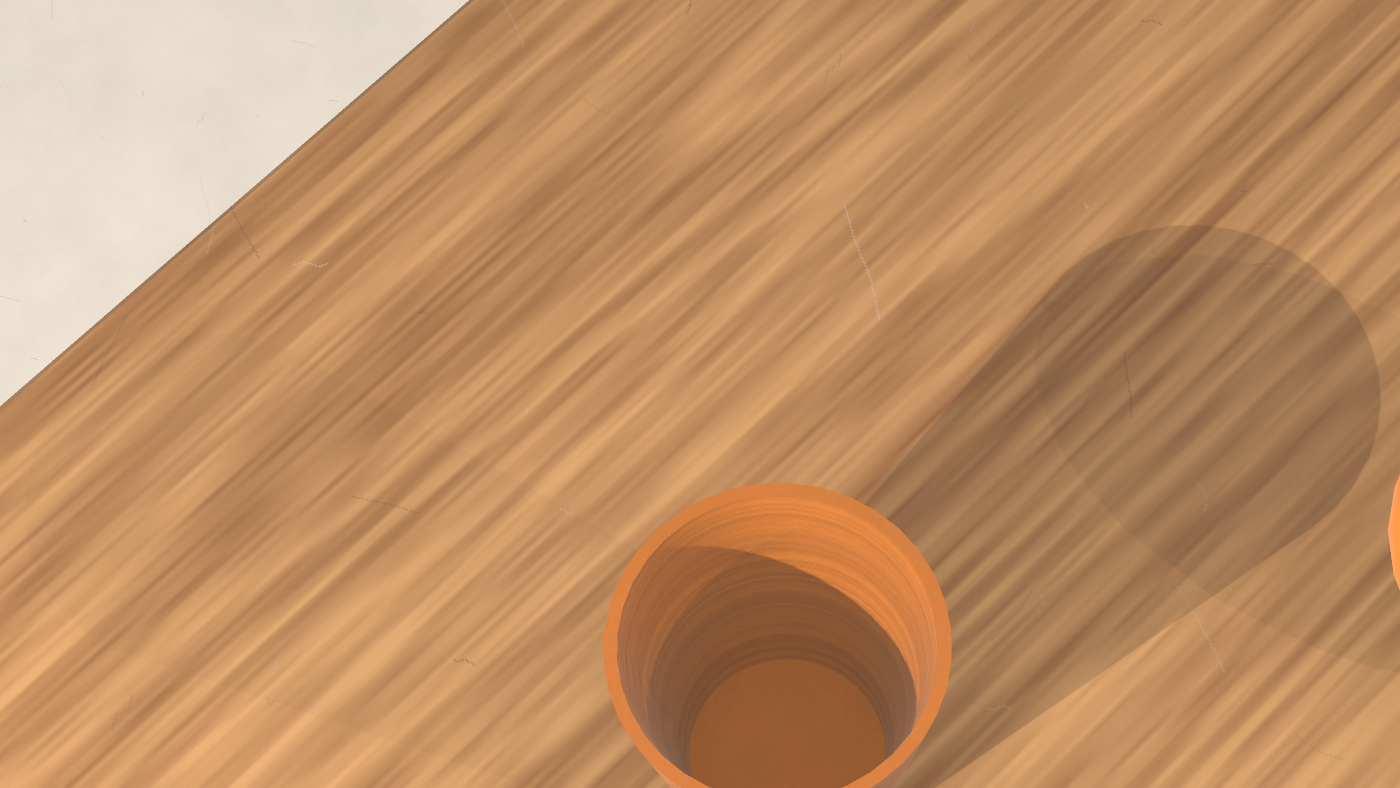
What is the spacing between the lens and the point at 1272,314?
2.755 ft

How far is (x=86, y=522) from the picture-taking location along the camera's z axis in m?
0.834

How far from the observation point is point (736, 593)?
77.2 cm

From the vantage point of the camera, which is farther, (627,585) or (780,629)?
(780,629)

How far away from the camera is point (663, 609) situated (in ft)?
2.468

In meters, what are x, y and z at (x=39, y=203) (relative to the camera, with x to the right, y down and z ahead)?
(-0.318, -0.092, 1.583)

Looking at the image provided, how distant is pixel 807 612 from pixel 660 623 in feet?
0.148

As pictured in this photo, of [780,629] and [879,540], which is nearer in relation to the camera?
[879,540]

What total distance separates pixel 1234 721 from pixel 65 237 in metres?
0.903

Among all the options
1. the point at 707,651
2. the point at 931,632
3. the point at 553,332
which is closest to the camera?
the point at 931,632

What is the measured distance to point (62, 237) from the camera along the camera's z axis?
1.576 meters

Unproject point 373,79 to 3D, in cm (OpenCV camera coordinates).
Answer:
(-15.9, -15.3, 160.0)

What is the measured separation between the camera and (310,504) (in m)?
0.833

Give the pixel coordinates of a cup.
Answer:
(778, 643)

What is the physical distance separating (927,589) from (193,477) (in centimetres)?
21.3

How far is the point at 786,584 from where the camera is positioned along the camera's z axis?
2.532 feet

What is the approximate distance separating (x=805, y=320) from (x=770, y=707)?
0.105 m

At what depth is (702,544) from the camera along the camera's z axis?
29.34 inches
